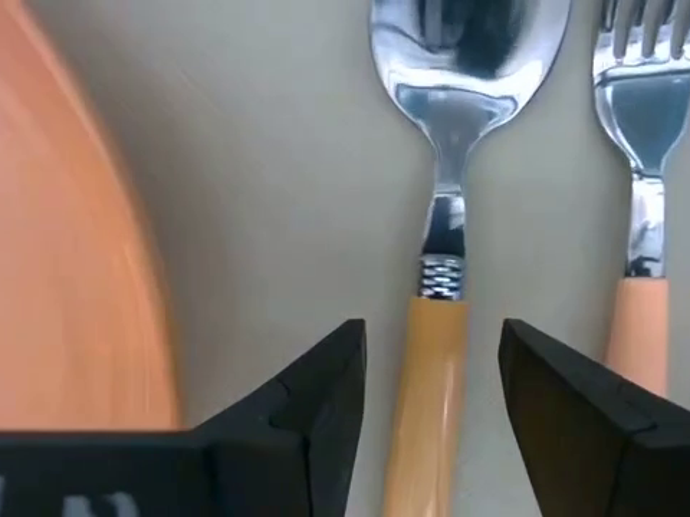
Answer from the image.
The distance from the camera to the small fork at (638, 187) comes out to 4.3 inches.
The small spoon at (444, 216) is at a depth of 4.5 inches.
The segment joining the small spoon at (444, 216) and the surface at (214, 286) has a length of 2.4 inches.
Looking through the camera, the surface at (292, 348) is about 5.0 inches away.
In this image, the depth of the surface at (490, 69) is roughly 4.2 inches.
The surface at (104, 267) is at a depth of 4.9 inches.
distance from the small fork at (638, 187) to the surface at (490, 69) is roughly 1.8 inches
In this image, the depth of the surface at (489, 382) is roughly 4.8 inches.
